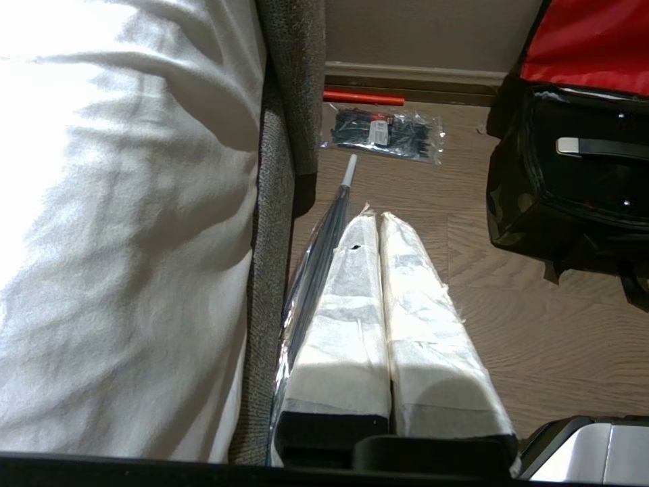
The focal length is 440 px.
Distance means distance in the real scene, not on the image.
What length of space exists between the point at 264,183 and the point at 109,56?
0.259m

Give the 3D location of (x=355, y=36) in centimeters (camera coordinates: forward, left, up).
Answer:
(75.1, -5.3, 35.4)

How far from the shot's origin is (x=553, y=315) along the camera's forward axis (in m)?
0.708

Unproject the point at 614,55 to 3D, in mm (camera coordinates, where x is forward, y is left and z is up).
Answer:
(659, -445, 288)

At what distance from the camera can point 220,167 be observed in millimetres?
290

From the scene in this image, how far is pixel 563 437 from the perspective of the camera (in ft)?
1.366

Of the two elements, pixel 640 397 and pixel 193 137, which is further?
pixel 640 397

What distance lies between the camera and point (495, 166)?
30.43 inches

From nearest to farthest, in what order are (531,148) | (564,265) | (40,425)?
(40,425), (531,148), (564,265)

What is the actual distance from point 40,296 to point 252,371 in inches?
10.59

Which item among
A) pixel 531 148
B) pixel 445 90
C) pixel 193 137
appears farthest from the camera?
pixel 445 90

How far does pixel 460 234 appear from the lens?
2.523 feet

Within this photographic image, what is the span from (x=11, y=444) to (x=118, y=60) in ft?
0.519

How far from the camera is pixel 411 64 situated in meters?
0.800

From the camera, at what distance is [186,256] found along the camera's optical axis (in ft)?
0.829

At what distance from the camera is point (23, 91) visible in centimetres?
17.0

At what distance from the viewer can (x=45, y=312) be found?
152mm

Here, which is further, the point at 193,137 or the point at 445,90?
the point at 445,90

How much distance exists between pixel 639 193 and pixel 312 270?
50.4 cm

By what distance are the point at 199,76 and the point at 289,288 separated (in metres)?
0.507

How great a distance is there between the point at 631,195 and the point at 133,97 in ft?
2.205

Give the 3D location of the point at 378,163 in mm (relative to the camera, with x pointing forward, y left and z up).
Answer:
(827, -101, 150)

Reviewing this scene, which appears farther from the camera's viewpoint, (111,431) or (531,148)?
(531,148)
